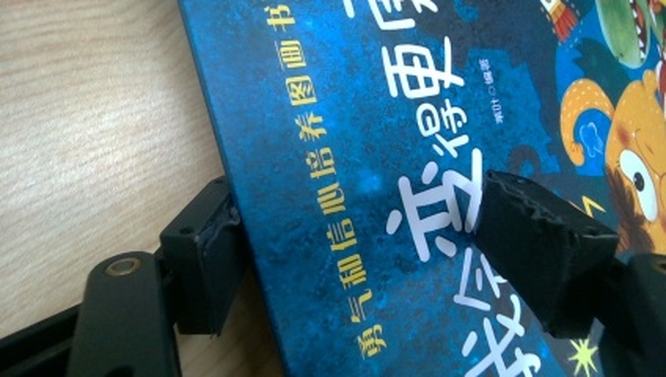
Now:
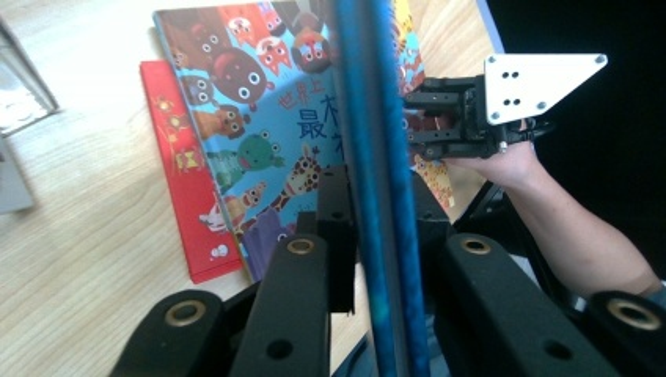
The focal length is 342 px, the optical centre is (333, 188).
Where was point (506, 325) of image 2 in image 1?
on the gripper
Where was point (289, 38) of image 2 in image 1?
out of view
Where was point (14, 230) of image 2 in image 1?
out of view
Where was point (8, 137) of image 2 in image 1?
out of view
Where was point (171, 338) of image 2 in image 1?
on the gripper
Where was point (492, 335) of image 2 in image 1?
on the gripper
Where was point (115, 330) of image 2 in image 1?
out of view
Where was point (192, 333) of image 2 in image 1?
on the gripper
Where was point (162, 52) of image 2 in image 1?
out of view
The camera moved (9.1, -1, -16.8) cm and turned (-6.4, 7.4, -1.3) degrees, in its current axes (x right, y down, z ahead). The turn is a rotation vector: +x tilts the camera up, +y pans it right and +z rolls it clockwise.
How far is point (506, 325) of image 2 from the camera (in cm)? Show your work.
Match in image 1: it moves with the camera, so can't triangulate
Estimated depth: about 5.3 cm
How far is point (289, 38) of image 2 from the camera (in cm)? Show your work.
Match in image 1: out of view, so can't triangulate
Estimated depth: about 30.4 cm
